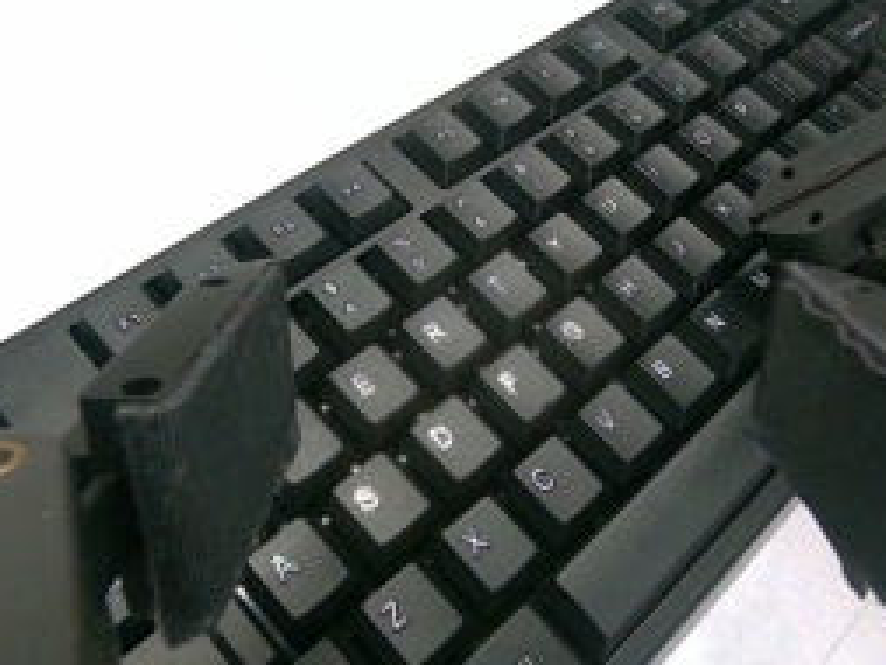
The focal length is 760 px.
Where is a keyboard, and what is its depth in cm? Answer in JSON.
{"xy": [534, 491], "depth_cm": 14.4}
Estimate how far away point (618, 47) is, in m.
0.208
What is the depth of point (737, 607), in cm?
15.9
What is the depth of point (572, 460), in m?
0.148
